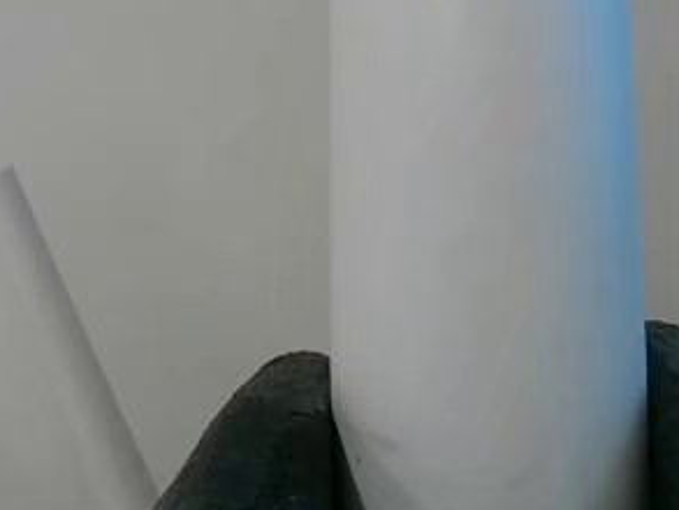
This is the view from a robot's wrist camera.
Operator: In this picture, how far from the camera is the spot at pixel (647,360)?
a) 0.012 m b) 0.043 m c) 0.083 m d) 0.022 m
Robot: c
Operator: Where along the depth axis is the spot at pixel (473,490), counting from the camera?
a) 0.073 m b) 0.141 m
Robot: a
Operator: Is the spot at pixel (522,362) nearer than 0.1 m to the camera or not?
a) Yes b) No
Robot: a
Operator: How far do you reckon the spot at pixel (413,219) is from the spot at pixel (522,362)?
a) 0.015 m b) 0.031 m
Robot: a
